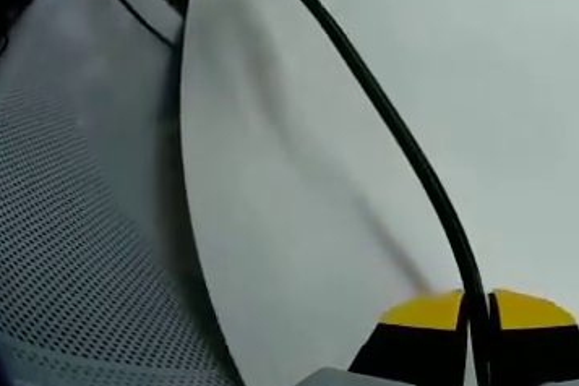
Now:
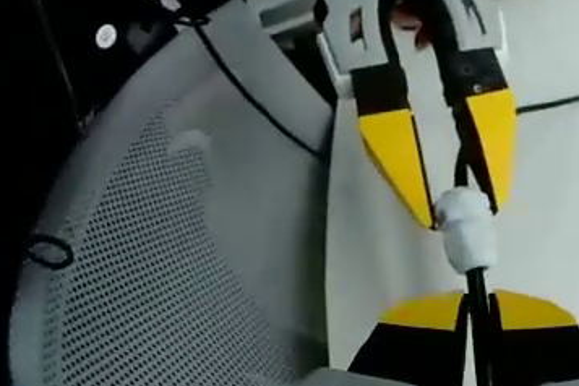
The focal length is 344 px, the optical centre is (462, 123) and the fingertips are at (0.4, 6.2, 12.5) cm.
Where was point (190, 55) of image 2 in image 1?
out of view
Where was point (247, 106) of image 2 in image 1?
[118, 4]
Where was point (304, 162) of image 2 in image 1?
[161, 53]
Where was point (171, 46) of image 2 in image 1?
out of view
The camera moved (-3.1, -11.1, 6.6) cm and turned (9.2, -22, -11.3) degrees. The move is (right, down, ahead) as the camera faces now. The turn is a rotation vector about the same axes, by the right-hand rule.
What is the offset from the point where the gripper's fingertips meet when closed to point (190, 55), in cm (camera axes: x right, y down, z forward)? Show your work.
In image 1: out of view, so can't triangulate
Estimated depth ≈ 20.3 cm
Right of the camera ≈ -21.2 cm
Down from the camera ≈ -5.3 cm
From the fingertips = (right, down, depth) - fingertips = (-21.2, -5.3, 20.3) - (0.4, 6.2, 12.5) = (-21.6, -11.5, 7.8) cm
Between the fingers? no
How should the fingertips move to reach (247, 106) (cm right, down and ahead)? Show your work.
In image 1: (118, 4)
Lens distortion: too large to triangulate
Estimated depth ≈ 24.3 cm
Right of the camera ≈ -17.7 cm
Down from the camera ≈ -1.4 cm
From the fingertips = (right, down, depth) - fingertips = (-17.7, -1.4, 24.3) - (0.4, 6.2, 12.5) = (-18.1, -7.6, 11.8) cm
Between the fingers? no
